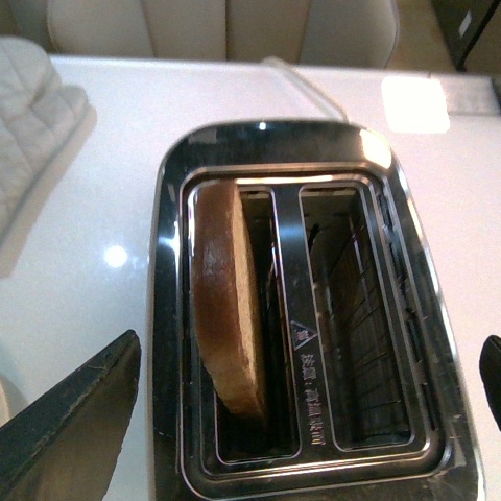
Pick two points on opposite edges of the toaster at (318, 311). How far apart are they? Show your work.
Physical span ≈ 15.1 cm
Edge pixels: (153, 311), (445, 311)
Span in pixels = 445 - 153 = 292 px
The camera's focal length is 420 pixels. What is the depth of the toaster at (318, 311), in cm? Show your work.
Distance from the camera = focal length × physical span / span in pixels = 420 × 15.1 / 292 = 21.7 cm
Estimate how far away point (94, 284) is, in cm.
40.8
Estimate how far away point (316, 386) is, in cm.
19.6
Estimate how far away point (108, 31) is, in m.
0.58
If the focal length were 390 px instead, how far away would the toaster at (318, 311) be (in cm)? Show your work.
Distance from the camera = focal length × physical span / span in pixels = 390 × 15.1 / 292 = 20.2 cm
